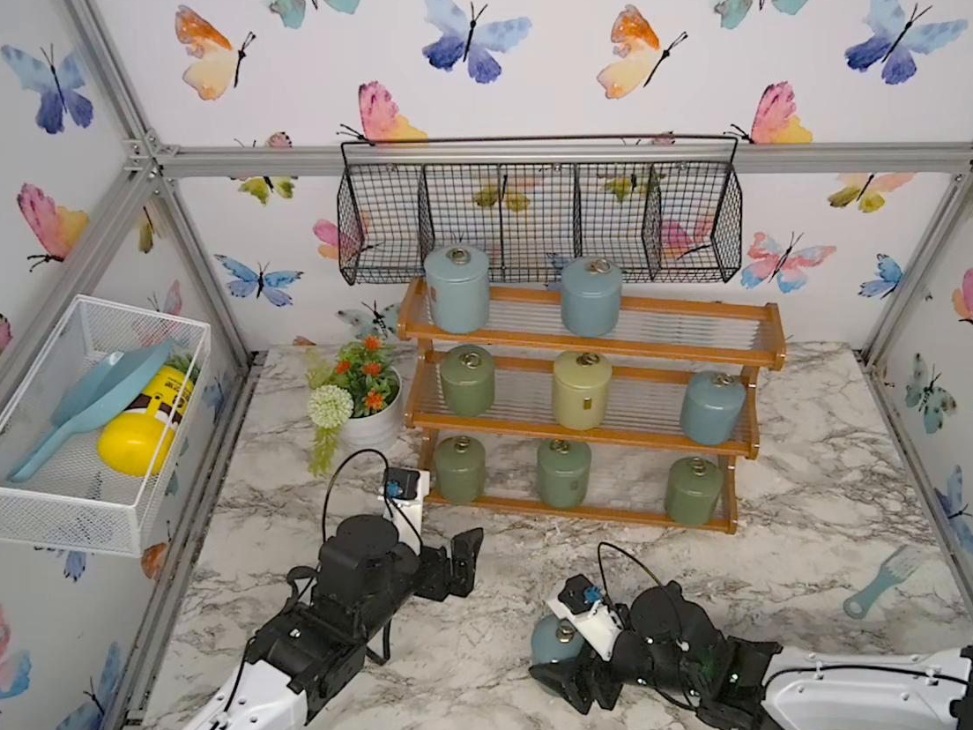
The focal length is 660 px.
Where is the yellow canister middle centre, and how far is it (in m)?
(581, 377), 0.881 m
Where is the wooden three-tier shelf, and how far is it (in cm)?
(647, 421), 96.9 cm
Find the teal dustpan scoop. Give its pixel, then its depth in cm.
(107, 388), 69.1 cm
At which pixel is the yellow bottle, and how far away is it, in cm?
(138, 441), 70.8 cm
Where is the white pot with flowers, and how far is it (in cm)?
(359, 409), 101.1 cm
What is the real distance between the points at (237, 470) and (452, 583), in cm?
53.8
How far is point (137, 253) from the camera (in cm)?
97.3
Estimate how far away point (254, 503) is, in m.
1.035
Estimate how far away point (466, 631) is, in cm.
90.9
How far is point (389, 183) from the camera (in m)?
0.964
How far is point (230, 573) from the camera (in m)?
0.964
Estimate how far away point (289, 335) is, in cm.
124.0
